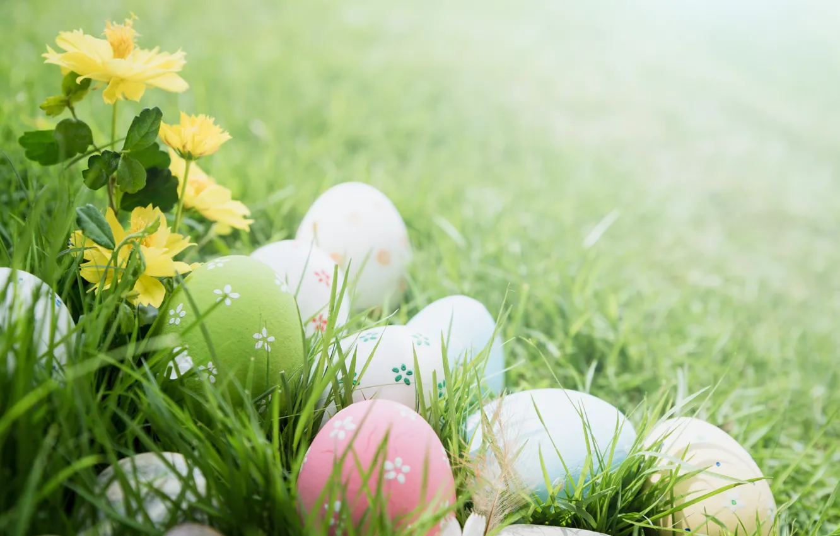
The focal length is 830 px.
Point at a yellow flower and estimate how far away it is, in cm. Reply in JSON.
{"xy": [118, 62], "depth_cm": 25.0}
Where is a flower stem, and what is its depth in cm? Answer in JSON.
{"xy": [111, 178], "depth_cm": 27.0}
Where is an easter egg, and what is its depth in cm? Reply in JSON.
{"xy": [554, 434], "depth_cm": 27.2}
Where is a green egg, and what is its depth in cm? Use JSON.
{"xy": [233, 326], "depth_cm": 25.8}
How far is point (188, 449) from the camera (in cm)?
21.9
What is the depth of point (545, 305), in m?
0.41
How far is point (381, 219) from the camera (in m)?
0.37
